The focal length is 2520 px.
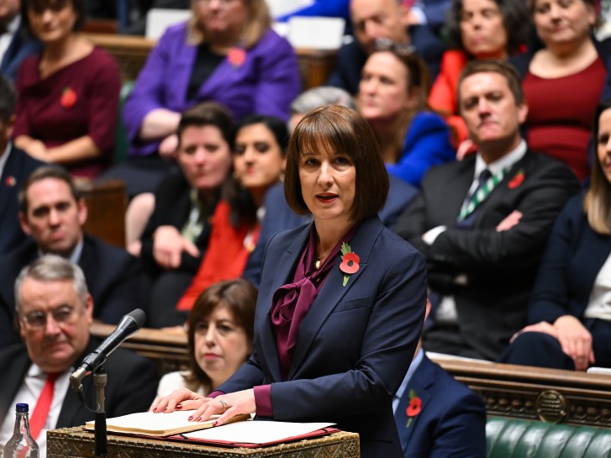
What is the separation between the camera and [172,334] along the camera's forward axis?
342 inches

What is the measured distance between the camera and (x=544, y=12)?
988 cm

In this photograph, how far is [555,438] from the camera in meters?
7.12

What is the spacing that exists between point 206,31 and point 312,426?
7.27 m

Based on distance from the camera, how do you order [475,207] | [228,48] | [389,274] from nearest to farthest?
[389,274], [475,207], [228,48]

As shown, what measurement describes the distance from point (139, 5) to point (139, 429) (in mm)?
10158

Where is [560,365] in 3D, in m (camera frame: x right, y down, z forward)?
(0.79, 0.42, 7.79)

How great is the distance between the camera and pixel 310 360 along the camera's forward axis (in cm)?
476

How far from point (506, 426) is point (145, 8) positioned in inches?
297

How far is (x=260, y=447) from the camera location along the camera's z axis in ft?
14.0

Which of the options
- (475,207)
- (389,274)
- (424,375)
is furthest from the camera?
(475,207)

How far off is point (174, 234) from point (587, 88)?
1827 mm

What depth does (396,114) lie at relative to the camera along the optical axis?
33.8 ft

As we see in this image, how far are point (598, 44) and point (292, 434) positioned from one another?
5970 millimetres

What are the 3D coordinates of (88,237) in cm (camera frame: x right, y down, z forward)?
(-84, 3, 978)

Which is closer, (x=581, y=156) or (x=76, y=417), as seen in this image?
(x=76, y=417)

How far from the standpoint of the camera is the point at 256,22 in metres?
11.6

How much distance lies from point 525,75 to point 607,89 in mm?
640

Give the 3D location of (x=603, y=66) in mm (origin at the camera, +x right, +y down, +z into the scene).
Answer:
(1174, -638, 9921)

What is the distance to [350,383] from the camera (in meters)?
4.63

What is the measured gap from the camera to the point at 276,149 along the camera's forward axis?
32.9 ft

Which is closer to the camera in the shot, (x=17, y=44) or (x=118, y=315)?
(x=118, y=315)

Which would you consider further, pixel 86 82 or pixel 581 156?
pixel 86 82
